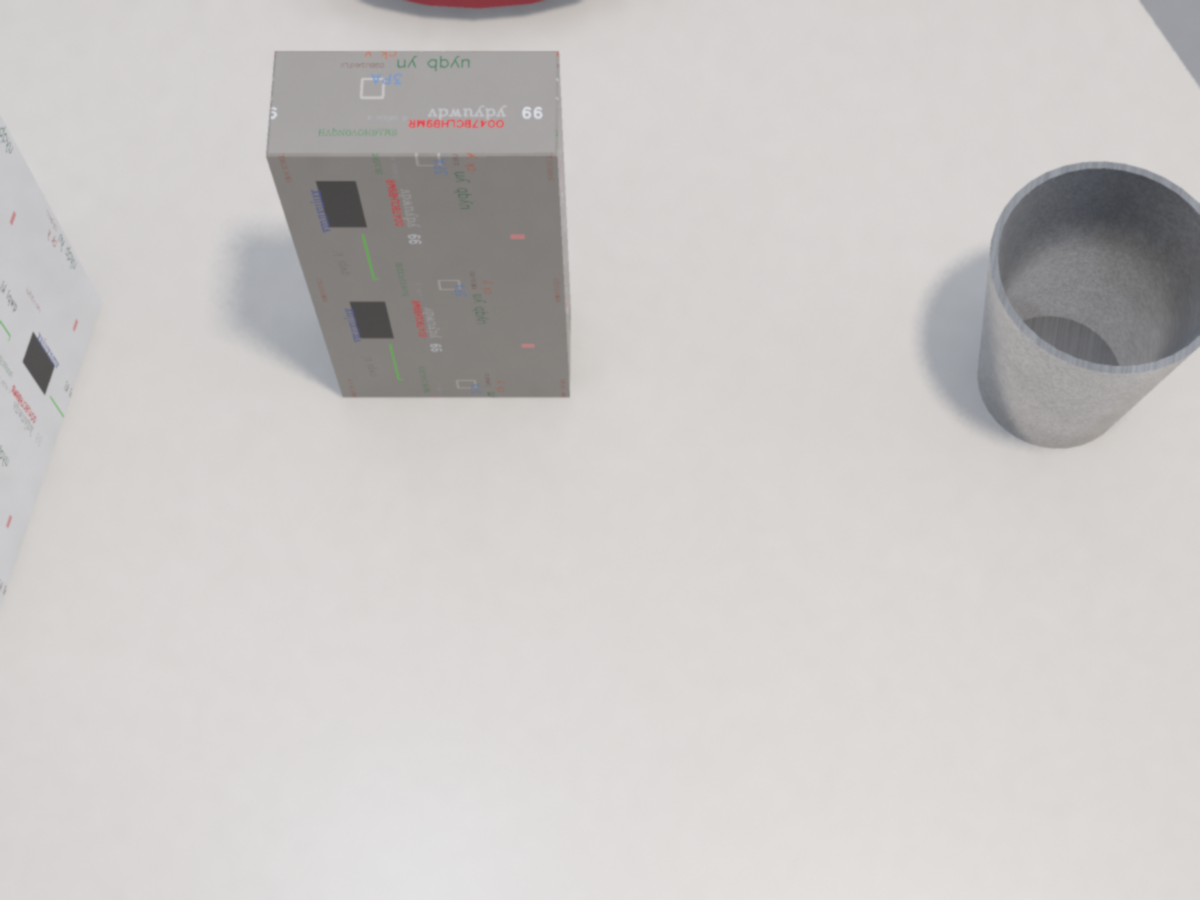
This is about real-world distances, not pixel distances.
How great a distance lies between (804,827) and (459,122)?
0.961 feet

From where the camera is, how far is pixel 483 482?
2.508 feet

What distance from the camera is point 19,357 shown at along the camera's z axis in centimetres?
71.9

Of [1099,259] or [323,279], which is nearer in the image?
[323,279]

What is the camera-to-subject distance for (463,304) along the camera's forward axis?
2.301 feet

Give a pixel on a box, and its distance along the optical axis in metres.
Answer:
(429, 216), 0.641 metres

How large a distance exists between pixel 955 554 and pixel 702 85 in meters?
0.240

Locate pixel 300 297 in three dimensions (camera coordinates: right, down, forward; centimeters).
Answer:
(-12.6, -6.4, 79.8)

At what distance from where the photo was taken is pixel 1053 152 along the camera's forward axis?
32.38 inches

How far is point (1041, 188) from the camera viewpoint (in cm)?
70.5

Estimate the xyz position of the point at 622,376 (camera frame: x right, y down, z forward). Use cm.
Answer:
(0.9, -3.0, 78.2)

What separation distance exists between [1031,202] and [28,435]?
39.7 centimetres

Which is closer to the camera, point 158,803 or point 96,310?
point 158,803

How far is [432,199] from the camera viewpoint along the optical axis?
631mm

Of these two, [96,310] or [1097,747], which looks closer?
[1097,747]

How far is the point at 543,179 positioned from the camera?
2.030 feet

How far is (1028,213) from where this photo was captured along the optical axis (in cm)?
71.4

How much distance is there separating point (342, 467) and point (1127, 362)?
1.057 ft
